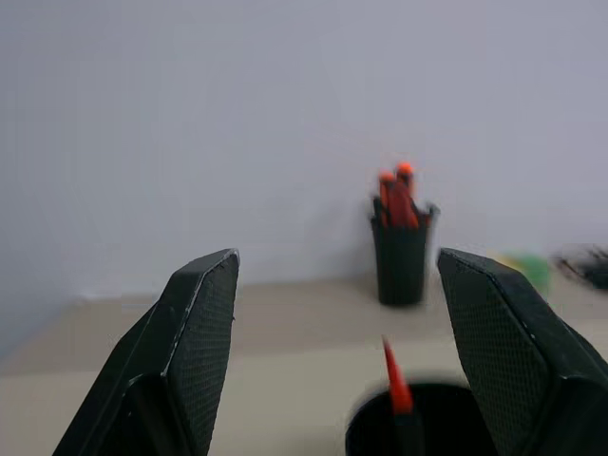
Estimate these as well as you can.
Operator: Give the 3D distance separating the point at x=401, y=226 and the point at x=399, y=161. Roughly is fine.
Robot: 5 inches
Operator: Give the 3D distance separating the point at x=504, y=401 and the point at x=375, y=225. Roughly is fine.
Robot: 18 inches
Operator: Give the 3D distance separating the point at x=405, y=391 and the point at x=510, y=279. Roughly is fine.
Robot: 5 inches
Operator: hey which is further back, the point at x=399, y=161 or the point at x=504, y=401
Robot: The point at x=399, y=161
Operator: Distance of the point at x=405, y=391 from the lens? Roughly is fine.
Robot: 7 inches
Operator: Tell me if the point at x=375, y=225 is nearer to the camera than 15 inches.
Robot: No
